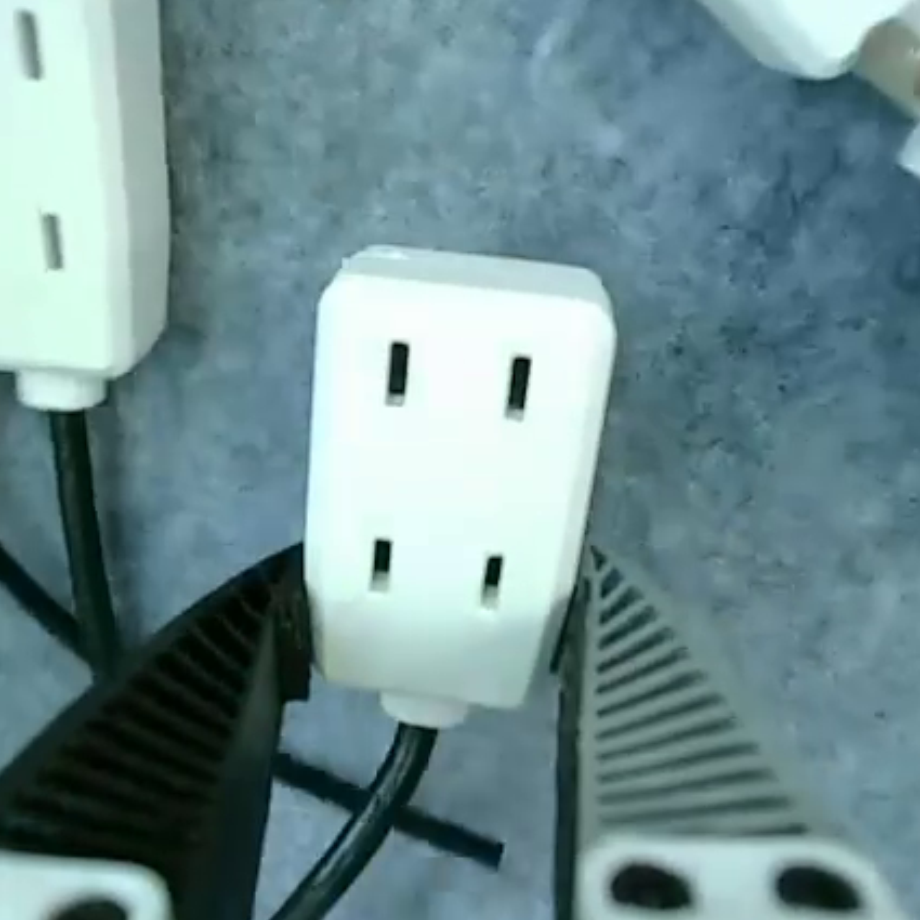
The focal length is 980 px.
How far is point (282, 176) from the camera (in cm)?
13.0
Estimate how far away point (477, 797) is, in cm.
17.3
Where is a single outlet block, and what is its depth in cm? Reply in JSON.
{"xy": [457, 475], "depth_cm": 10.9}
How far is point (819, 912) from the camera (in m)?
0.07
